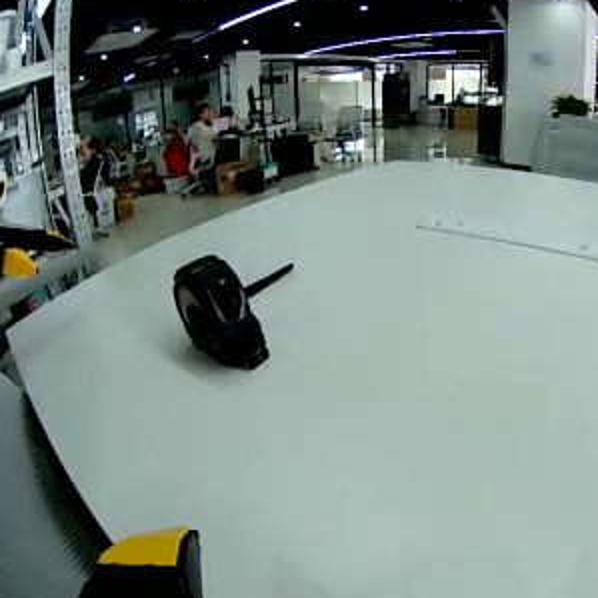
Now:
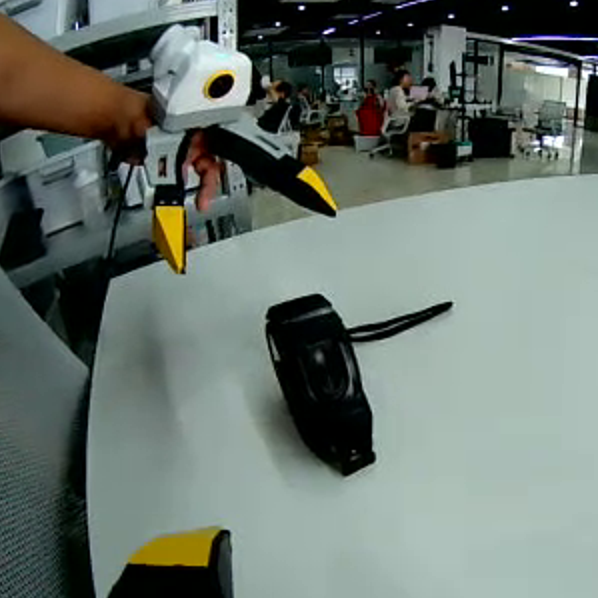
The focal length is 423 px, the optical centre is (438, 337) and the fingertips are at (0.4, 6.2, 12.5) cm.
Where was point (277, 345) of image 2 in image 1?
[189, 290]
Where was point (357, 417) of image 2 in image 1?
[254, 329]
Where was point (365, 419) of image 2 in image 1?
[258, 331]
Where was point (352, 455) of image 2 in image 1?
[255, 351]
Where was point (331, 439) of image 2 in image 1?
[239, 347]
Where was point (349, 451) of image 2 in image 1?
[252, 350]
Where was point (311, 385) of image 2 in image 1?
[219, 308]
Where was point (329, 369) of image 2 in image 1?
[231, 292]
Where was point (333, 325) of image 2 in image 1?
[226, 269]
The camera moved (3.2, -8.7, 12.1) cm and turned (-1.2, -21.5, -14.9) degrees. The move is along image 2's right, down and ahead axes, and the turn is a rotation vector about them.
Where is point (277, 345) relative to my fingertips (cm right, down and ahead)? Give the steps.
Same point in image 1: (189, 290)
Lens distortion: too large to triangulate
Estimated depth ≈ 23.8 cm
Right of the camera ≈ -9.6 cm
Down from the camera ≈ 0.5 cm
Offset = (right, down, depth) − fingertips = (-9.6, 0.5, 23.8) − (0.4, 6.2, 12.5) = (-10.0, -5.7, 11.3) cm
Is that point where the fingertips would close? no
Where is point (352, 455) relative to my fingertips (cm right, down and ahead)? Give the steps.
Same point in image 1: (255, 351)
Lens distortion: noticeable, but triangulation still works here
Without the rotation = (255, 351) rotated by (1.2, 21.5, 14.9) degrees = (426, 317)
Parallax in y = 317 − 455 = -138 px
Pixels from centre = 317 − 337 = -20 px
Depth = (focal length × move down − pixels from centre × move ahead) ÷ parallax = (423 × (-8.7) − (-20) × 12.1) ÷ (-138) = (-3680.1 − (-242)) ÷ (-138) = -3438.1 ÷ (-138) = 24.9 cm
Right of the camera ≈ -5.3 cm
Down from the camera ≈ 7.3 cm
Offset = (right, down, depth) − fingertips = (-5.3, 7.3, 24.9) − (0.4, 6.2, 12.5) = (-5.7, 1.1, 12.4) cm
Is that point where the fingertips would close? no
